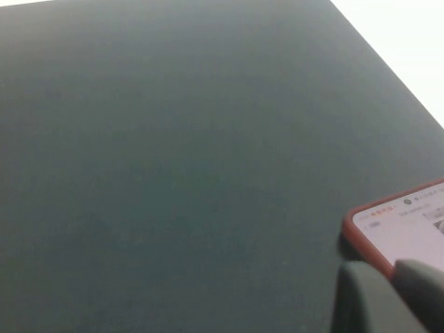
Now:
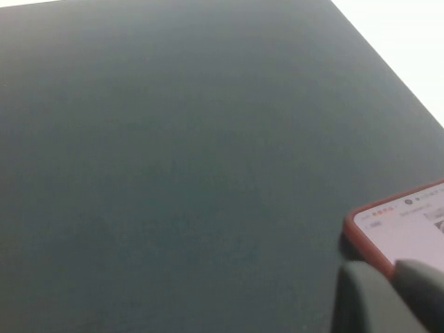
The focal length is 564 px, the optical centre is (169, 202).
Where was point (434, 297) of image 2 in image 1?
on the gripper
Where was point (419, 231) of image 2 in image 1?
[418, 231]
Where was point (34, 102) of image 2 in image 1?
[32, 101]
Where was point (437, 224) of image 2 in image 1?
[436, 224]
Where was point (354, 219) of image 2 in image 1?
[353, 219]
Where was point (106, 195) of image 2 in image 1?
[104, 195]
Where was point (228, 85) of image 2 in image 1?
[226, 84]
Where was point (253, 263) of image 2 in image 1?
[252, 263]
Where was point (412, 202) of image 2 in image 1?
[411, 202]
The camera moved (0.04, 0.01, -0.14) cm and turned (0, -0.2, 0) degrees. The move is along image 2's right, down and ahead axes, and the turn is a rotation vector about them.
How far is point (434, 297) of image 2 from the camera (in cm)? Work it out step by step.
Match in image 1: it moves with the camera, so can't triangulate
Depth by eye ≈ 9.9 cm
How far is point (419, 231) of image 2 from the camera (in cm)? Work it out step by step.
Match in image 1: (418, 231)
Lens distortion: small
With the camera's turn undone = (418, 231) rotated by (0, 0.2, 0) degrees = (420, 231)
Parallax in x = 420 − 419 = 1 px, too small to triangulate
Depth by eye ≈ 33.2 cm
